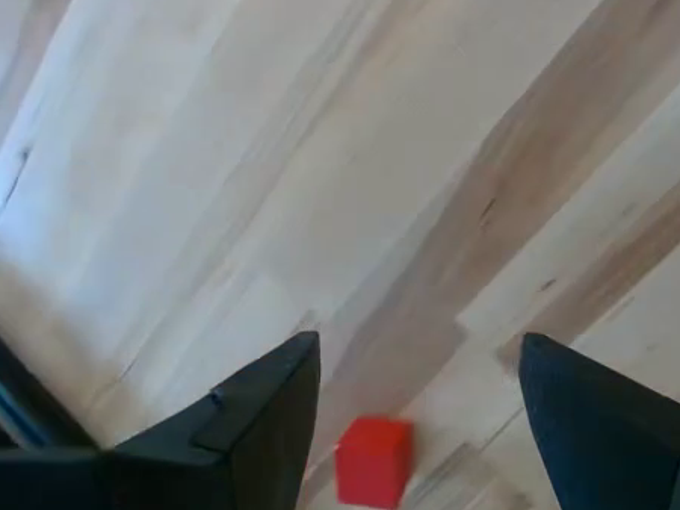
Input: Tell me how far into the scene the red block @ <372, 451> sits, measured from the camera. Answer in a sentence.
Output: The depth of the red block @ <372, 451> is 22 centimeters.
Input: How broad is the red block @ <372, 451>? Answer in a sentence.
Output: The red block @ <372, 451> is roughly 4 centimeters across.
